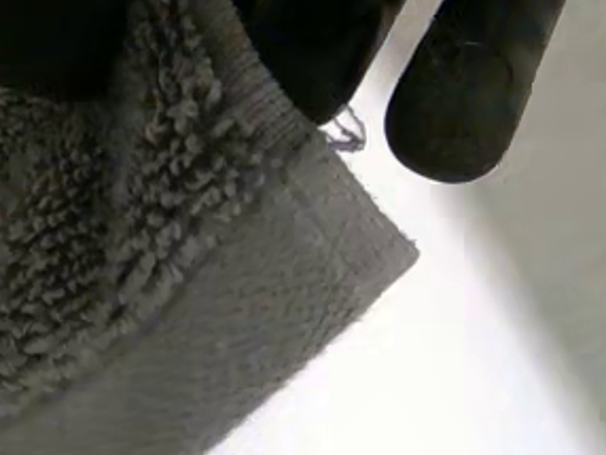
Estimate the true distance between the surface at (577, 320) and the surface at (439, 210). Around 12.5 centimeters.
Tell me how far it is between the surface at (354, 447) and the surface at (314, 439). roughly 2.8 centimeters
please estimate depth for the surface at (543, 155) 59.1 centimeters.
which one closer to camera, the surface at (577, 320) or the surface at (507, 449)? Going with the surface at (507, 449).
